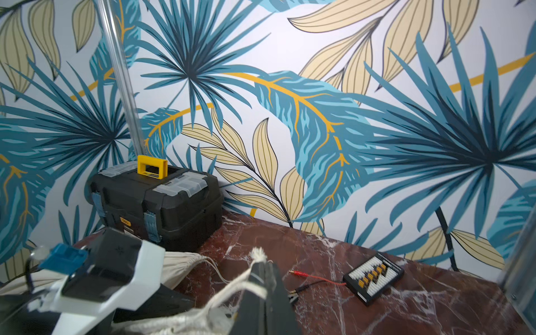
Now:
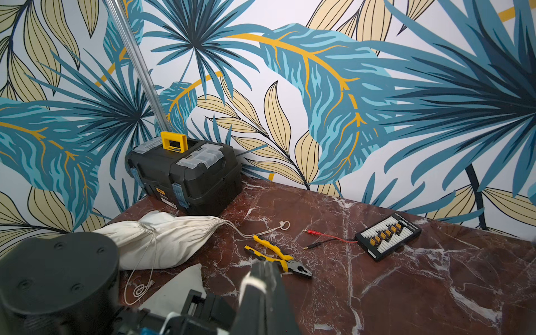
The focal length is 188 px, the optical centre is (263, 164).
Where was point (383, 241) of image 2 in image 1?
[372, 283]
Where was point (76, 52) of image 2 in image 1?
[56, 63]
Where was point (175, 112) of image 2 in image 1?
[155, 137]
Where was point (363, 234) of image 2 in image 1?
[350, 275]
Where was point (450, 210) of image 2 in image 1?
[425, 251]
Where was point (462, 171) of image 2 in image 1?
[433, 213]
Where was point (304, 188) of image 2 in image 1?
[287, 225]
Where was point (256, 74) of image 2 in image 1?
[248, 109]
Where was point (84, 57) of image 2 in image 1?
[64, 70]
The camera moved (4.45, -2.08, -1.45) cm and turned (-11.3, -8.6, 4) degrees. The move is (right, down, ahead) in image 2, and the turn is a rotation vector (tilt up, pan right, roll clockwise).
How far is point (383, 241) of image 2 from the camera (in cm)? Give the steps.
In image 1: (372, 283)
Lens distortion: small, but non-square pixels can throw off triangulation
Estimated depth ≈ 44.8 cm
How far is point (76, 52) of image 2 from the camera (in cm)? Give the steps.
In image 1: (56, 63)
Lens distortion: small, but non-square pixels can throw off triangulation
Estimated depth ≈ 59.7 cm
